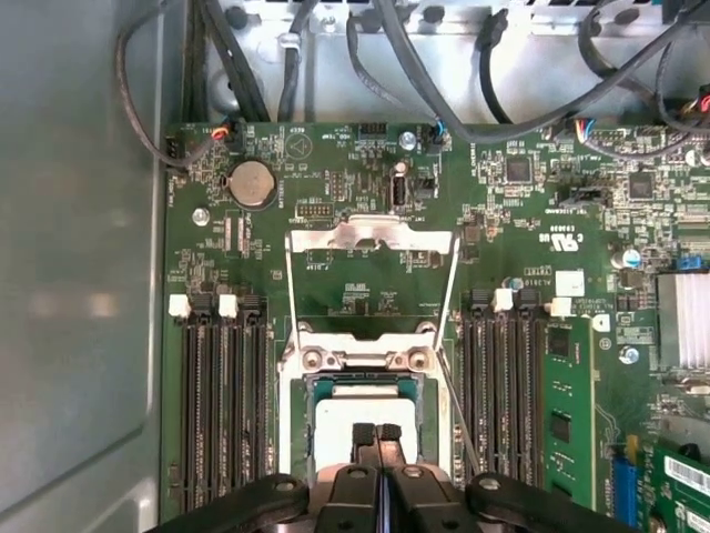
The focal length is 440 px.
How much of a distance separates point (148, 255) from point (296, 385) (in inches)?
3.37

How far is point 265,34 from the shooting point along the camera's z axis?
0.224 m

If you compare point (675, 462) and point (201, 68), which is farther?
point (201, 68)

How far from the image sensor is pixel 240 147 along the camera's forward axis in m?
0.201

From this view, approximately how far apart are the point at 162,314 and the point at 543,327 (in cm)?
16.8

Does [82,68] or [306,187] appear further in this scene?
[306,187]

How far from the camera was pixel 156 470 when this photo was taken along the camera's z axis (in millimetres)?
193

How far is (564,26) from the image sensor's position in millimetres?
224

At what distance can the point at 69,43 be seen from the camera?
135 mm

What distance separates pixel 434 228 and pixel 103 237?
0.435 ft

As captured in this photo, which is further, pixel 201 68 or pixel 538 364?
pixel 201 68

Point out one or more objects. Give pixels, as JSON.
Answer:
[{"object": "cpu cover", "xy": [372, 235]}]

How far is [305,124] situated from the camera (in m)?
0.204

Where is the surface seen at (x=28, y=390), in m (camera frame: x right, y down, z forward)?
(-0.087, 0.032, 0.117)

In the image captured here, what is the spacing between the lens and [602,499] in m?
0.195

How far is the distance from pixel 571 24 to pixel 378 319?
0.182 meters

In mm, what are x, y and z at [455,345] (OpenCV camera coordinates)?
(46, 33, 198)

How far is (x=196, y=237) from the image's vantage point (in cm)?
20.0
